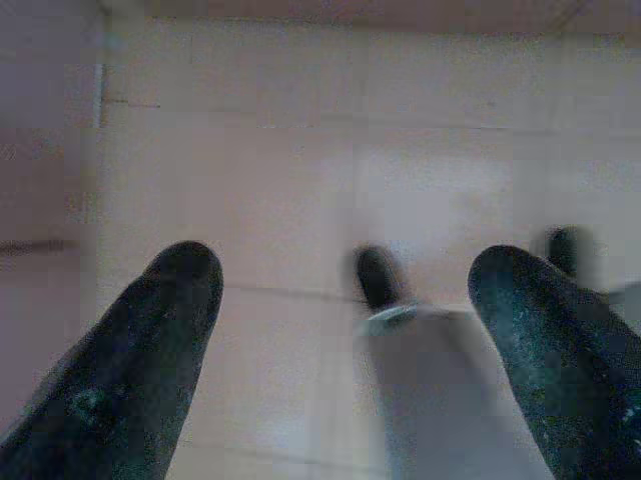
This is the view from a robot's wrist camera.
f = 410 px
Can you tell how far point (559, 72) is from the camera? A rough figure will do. 23 inches
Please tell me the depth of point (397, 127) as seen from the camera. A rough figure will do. 24 inches
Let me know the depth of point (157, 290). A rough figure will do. 3 inches
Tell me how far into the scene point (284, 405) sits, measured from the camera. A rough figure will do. 26 inches
